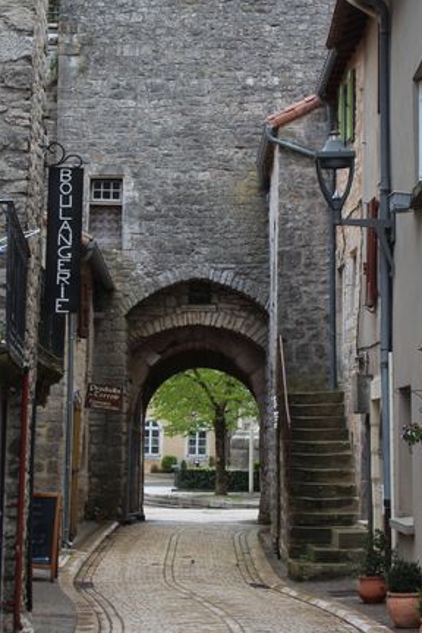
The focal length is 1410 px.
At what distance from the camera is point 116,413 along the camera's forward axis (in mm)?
25417

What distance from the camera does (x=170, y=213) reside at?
2470 centimetres

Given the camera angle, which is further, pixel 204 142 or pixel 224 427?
pixel 224 427

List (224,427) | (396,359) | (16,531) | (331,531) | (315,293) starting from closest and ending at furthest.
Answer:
1. (16,531)
2. (396,359)
3. (331,531)
4. (315,293)
5. (224,427)

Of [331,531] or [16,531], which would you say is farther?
[331,531]

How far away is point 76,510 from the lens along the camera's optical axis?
21270 mm

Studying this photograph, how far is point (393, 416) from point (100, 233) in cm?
1192

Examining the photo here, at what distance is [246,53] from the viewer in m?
24.9

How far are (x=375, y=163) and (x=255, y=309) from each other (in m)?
9.90

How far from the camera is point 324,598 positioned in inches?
551

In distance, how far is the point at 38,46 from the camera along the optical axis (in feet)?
37.3

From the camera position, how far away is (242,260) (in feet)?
81.0

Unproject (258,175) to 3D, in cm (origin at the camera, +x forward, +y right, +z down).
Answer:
(2455, 83, -246)

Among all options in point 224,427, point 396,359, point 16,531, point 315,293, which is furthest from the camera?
point 224,427

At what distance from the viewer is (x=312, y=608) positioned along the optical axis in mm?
13239

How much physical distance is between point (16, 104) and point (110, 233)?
45.4 ft

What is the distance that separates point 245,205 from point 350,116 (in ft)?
23.0

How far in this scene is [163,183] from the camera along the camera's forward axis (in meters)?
24.7

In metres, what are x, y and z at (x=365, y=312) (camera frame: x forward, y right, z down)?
(16.51, 1.81, -0.04)

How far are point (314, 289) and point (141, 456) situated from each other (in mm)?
9763

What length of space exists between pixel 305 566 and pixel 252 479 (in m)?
32.3

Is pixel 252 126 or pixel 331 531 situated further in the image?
pixel 252 126

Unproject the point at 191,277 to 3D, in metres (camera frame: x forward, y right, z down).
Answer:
(24.69, -0.35, -0.68)
